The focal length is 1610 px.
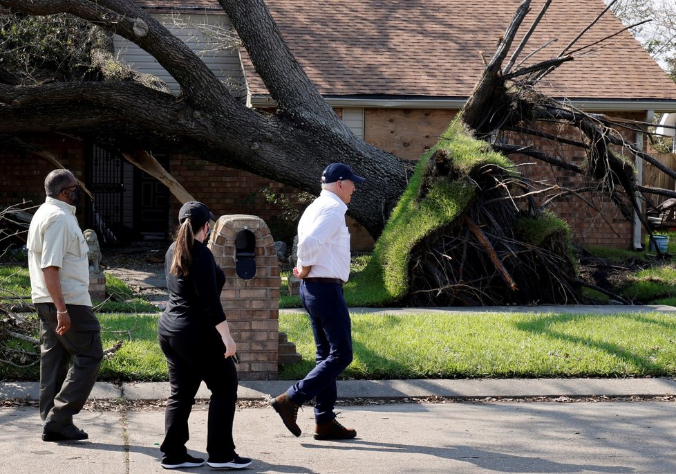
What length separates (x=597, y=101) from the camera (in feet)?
107

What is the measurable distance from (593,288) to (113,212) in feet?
63.7

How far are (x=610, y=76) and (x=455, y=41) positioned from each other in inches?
149

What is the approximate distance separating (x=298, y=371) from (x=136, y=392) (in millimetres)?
1626

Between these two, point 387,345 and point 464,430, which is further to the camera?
point 387,345

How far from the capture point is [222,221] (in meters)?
13.2

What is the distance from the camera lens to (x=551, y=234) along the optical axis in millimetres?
21422

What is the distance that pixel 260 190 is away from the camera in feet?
109

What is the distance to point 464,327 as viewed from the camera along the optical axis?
1698 centimetres

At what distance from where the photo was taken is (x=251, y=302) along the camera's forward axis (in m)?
13.4

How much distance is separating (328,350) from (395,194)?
510 inches

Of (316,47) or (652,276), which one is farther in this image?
(316,47)

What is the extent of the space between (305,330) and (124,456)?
676 cm

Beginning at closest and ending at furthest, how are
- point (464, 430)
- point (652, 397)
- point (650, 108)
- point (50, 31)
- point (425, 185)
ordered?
point (464, 430), point (652, 397), point (425, 185), point (50, 31), point (650, 108)

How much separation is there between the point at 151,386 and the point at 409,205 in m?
8.63

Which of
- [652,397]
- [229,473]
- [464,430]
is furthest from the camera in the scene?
[652,397]

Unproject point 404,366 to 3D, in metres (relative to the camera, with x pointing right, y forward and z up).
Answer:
(0.59, 14.25, -1.15)

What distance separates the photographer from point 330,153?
24219 millimetres

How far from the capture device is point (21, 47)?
2625 centimetres

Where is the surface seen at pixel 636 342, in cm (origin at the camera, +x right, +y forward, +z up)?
(293, 1581, -103)

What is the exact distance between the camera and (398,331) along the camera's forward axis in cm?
1656

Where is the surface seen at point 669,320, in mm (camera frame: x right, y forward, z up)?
(3689, 17891, -931)

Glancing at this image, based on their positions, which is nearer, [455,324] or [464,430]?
[464,430]
